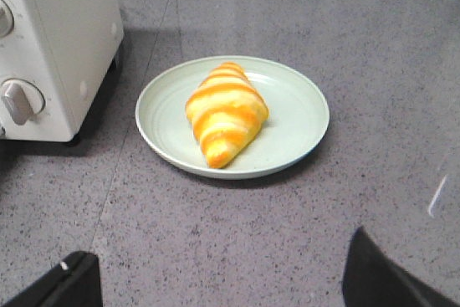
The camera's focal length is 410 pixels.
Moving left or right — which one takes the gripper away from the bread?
Left
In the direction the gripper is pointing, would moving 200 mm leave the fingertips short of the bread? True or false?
True
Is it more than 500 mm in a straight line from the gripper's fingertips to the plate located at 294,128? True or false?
False
